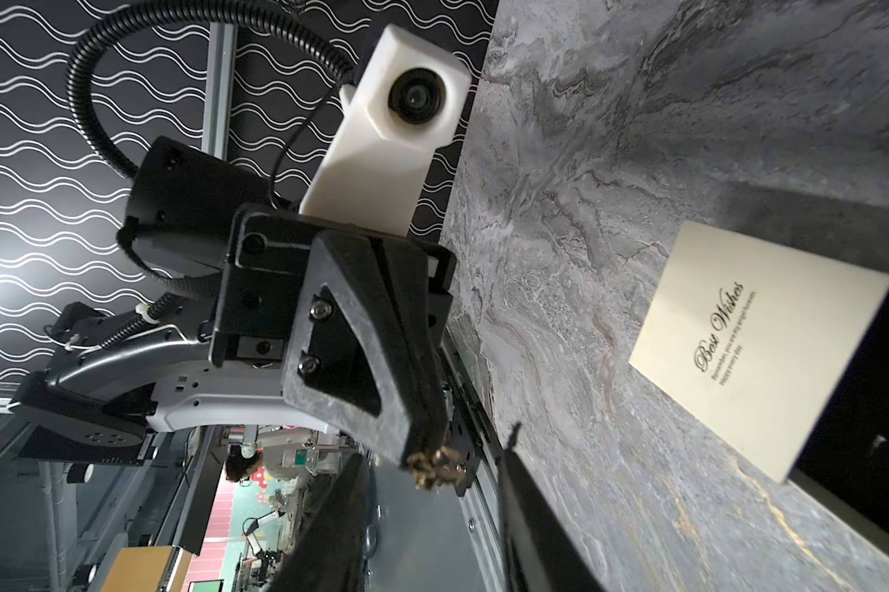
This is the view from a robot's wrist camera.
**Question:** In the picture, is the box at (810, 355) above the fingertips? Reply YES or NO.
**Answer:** YES

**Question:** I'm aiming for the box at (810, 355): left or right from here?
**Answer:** right

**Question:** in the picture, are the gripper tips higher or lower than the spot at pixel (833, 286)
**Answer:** lower

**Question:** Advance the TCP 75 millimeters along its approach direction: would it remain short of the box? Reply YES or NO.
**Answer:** NO

